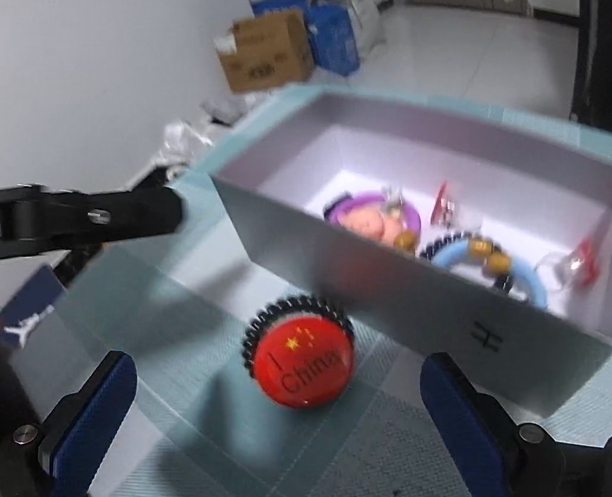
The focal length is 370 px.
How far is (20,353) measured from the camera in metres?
0.199

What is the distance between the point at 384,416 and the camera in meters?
0.137

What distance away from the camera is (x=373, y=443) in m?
0.130

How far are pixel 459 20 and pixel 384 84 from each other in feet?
3.332

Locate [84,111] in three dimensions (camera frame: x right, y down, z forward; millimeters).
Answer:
(-598, -381, 823)

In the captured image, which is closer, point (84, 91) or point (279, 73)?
point (84, 91)

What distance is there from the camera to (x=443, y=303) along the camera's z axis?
4.56 inches

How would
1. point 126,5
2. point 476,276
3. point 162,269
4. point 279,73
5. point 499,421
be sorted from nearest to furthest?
point 499,421 → point 476,276 → point 162,269 → point 126,5 → point 279,73

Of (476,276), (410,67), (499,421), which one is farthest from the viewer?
(410,67)

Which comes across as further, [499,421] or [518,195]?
[518,195]

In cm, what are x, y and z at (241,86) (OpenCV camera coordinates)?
(-20.4, -53.0, 110.7)

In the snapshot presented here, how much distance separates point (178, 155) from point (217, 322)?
97.6 cm

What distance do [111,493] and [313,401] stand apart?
4.29 inches

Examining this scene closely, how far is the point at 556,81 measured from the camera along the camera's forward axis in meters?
1.073

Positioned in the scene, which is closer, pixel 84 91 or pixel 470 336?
pixel 470 336

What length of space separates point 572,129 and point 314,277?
9.98 inches

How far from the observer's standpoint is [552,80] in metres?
1.082

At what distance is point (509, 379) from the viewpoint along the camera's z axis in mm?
117

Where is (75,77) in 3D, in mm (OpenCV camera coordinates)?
(-607, -462, 763)

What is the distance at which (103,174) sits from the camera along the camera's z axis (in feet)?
3.078

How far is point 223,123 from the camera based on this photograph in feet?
3.759

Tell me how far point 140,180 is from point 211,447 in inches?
41.52

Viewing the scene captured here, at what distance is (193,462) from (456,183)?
0.640 feet
